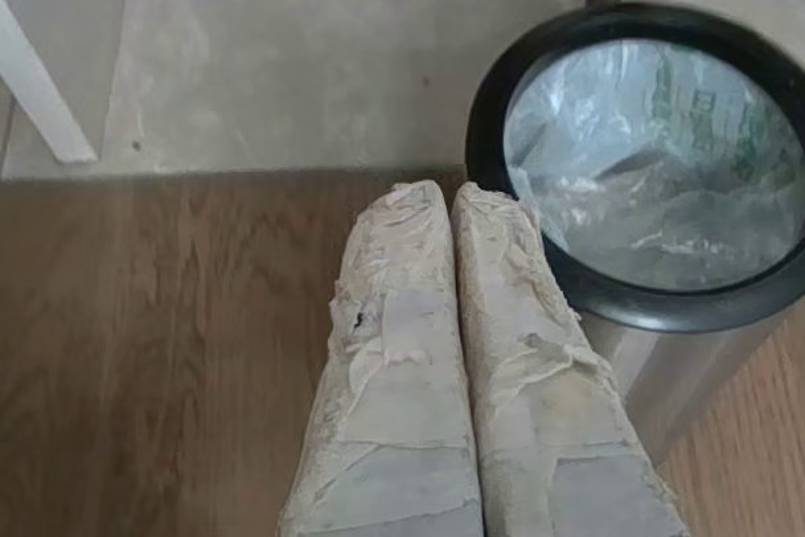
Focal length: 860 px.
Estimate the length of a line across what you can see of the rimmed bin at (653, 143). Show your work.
Real span: about 21.0 cm
Edge pixels: (569, 14), (773, 329)
Apparent span = sqrt((773 - 569)^2 + (329 - 14)^2) = 375 px
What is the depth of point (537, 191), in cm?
52.2
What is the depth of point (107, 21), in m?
0.879
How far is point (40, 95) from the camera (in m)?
0.749
